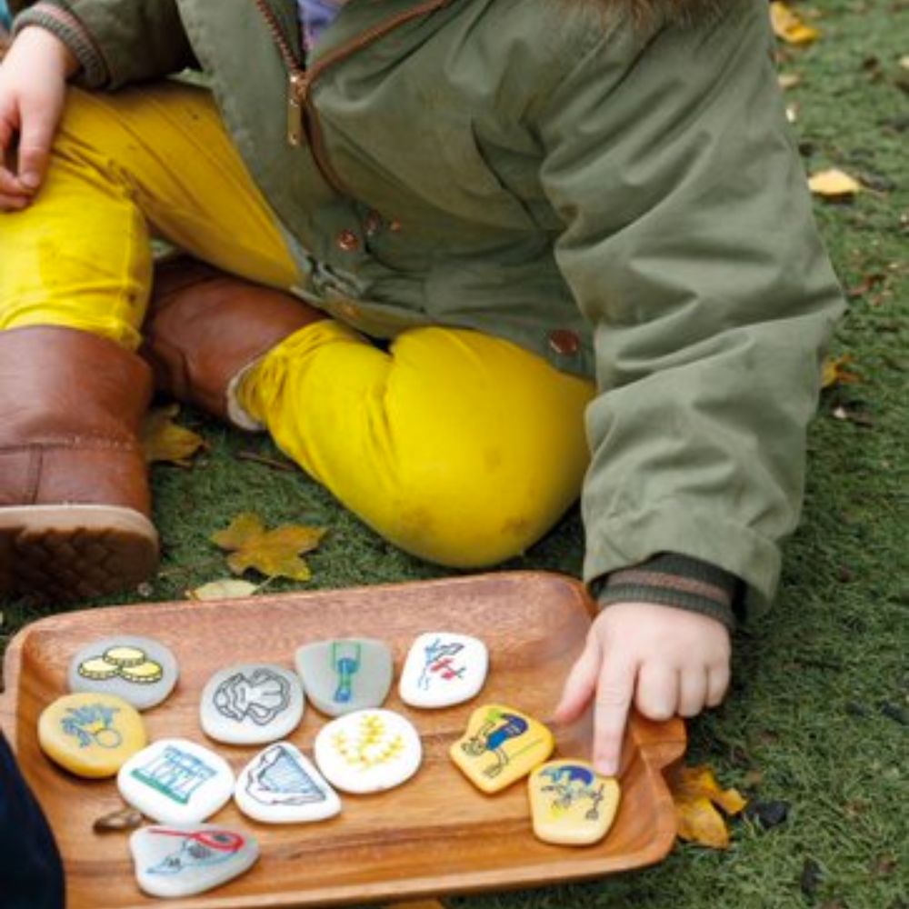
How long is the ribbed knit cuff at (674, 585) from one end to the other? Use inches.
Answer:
2.3
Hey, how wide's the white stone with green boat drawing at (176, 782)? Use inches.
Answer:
2.0
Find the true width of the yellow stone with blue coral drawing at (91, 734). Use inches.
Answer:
1.9
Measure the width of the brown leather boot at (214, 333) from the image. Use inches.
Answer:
3.4
